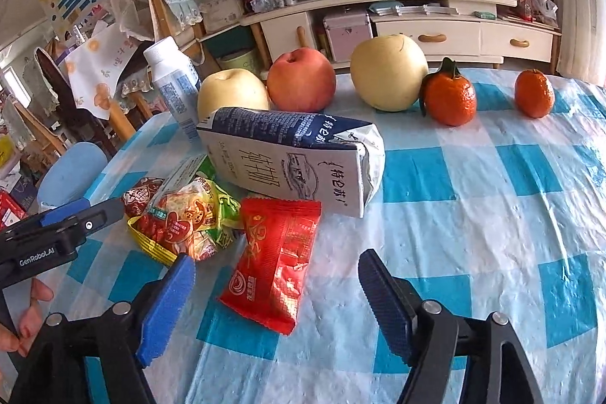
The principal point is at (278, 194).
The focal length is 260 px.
- Locate the white bottle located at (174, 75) in 3D relative to the camera. Output x, y, z in cm, where the axes are x forward, y left, z up.
= 25.8, 11.3, 12.5
- Determine the vector, in cm, from the camera's origin to the small red wrapper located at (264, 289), with components along x forward, y left, z up.
= 13.7, 0.6, -5.7
